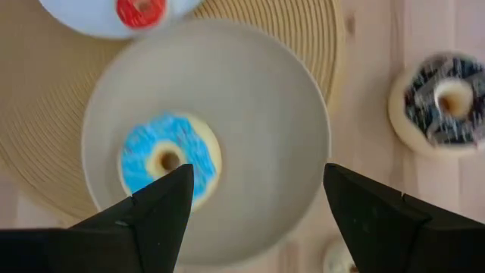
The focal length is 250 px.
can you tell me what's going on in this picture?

a gripper is held over a grey plate with a blue-topped donut on it, with a dark-topped donut off to the right and part of a paler plate with something red on it at the top.

what depth is the blue-sprinkled donut at column 168, row 161 at
Answer in mm. Answer in JSON.

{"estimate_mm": 203}

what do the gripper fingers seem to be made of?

they look like they're made of plastic or rubber.

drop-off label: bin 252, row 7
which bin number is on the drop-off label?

the label says bin 252.

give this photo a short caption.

a gripper reaching over a table of colourful donuts and plates.

